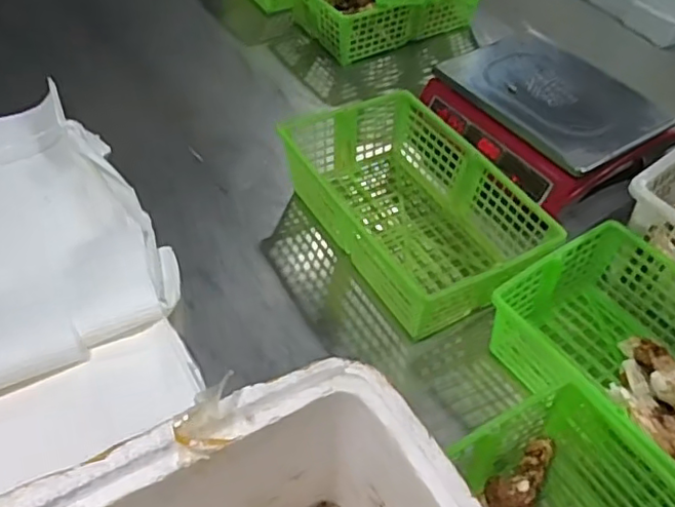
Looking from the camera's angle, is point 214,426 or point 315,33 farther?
point 315,33

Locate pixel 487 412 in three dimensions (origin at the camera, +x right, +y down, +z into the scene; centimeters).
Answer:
(16.5, 17.4, 70.0)

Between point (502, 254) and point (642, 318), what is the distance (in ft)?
0.603

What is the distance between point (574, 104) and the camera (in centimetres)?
90.7

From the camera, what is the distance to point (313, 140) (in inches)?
34.83

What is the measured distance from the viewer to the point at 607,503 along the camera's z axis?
617 millimetres

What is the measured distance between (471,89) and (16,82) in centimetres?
73.5

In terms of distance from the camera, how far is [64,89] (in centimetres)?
103.3

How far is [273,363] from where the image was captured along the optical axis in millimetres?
724

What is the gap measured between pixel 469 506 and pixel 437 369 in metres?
0.339

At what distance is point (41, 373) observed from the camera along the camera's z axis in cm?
67.6

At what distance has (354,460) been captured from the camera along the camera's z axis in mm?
500

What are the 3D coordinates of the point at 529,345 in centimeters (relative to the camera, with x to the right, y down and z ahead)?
(20.3, 9.7, 67.2)

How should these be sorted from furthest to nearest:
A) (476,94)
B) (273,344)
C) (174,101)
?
(174,101) > (476,94) > (273,344)

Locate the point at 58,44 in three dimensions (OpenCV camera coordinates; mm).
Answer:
(-493, -369, 1129)

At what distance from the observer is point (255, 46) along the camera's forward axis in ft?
3.706

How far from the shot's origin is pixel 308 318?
0.767 meters

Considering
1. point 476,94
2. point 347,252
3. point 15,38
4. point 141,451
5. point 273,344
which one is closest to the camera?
point 141,451

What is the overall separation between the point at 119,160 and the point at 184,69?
241 millimetres

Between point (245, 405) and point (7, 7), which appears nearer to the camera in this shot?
point (245, 405)

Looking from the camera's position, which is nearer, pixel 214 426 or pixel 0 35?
pixel 214 426

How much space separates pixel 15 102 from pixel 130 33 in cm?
25.3
